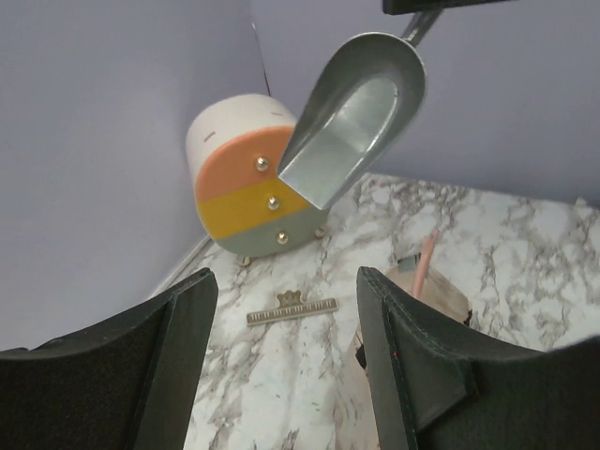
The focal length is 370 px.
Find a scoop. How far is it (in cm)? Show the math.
Pixel: (367, 94)
Endpoints: (325, 67), (404, 129)
Size in the image = √((404 − 325)² + (129 − 67)²) = 100 px
Actual size ≈ 7.6 cm
Distance = focal length × actual size ÷ size in the image = 370 × 7.6 ÷ 100 = 28.1 cm
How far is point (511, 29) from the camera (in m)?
0.576
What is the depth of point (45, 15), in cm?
44.6
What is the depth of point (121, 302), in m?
0.635
